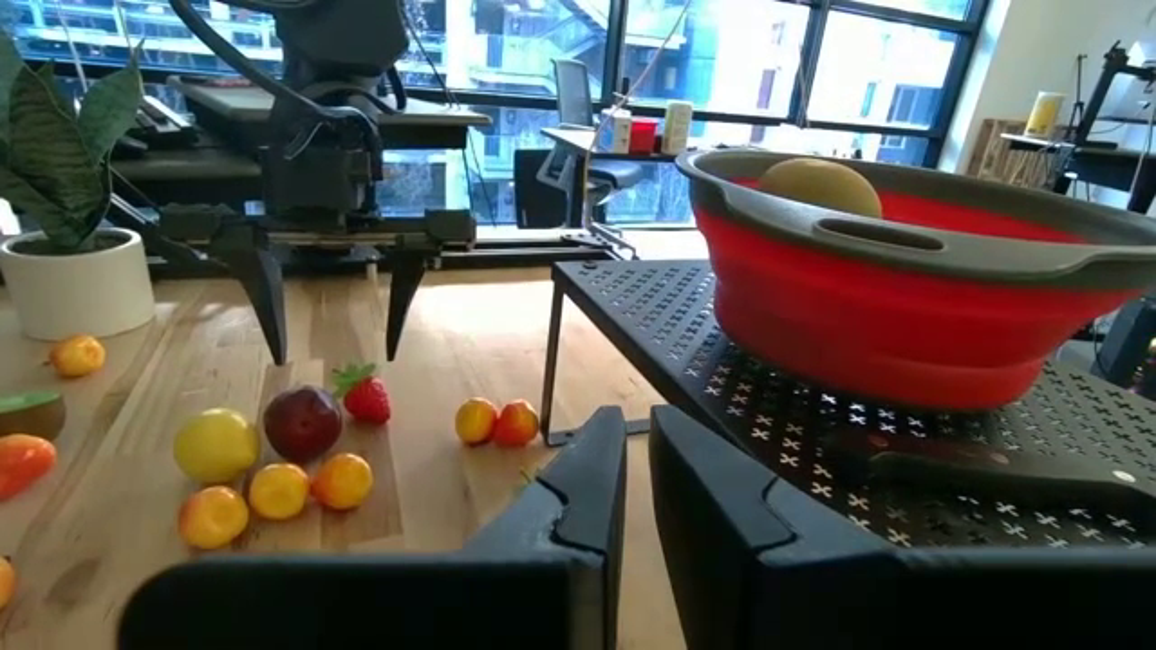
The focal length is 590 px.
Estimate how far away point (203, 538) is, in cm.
29.6
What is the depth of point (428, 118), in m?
1.091
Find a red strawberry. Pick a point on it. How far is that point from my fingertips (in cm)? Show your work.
Where the fingertips would meet: pixel (646, 425), depth ≈ 10.9 cm
Red strawberry: pixel (363, 394), depth ≈ 42.2 cm
Forward = object depth − fingertip depth = 42.2 − 10.9 = 31.3 cm
Right of the fingertips ≈ -17.4 cm
Down from the fingertips ≈ 3.1 cm
Distance = √(forward² + right² + down²) = √(31.3² + (-17.4)² + 3.1²) = 35.9 cm
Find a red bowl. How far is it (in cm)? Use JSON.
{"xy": [913, 307], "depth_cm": 18.4}
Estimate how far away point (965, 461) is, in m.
0.182
